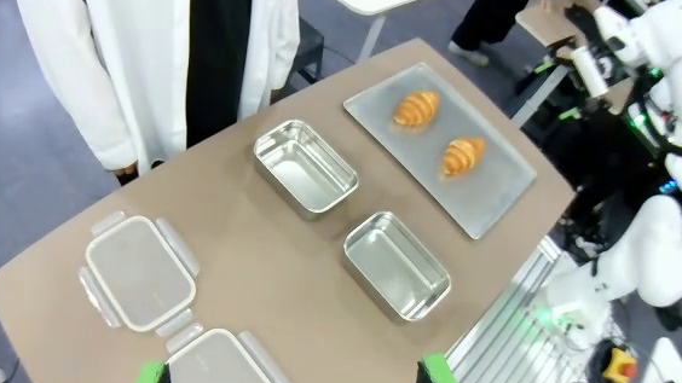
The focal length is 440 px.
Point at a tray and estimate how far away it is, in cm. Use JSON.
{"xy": [477, 198], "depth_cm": 89.1}
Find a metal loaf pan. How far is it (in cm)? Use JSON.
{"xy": [296, 160], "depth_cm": 84.2}
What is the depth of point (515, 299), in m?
0.972
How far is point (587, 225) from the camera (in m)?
2.111
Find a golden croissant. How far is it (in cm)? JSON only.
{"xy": [417, 109], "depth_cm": 91.2}
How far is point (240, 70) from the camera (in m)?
0.763
